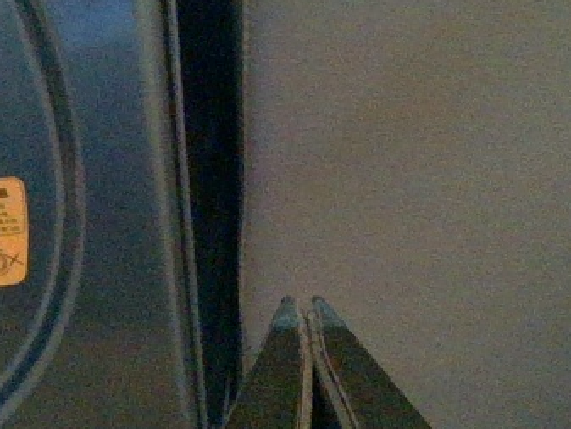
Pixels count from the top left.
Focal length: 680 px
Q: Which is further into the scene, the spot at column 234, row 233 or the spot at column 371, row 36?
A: The spot at column 234, row 233.
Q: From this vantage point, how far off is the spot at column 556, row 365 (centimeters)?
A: 40.3 cm.
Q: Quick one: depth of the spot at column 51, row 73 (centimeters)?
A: 25.3 cm.
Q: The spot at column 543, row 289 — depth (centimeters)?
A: 36.4 cm.
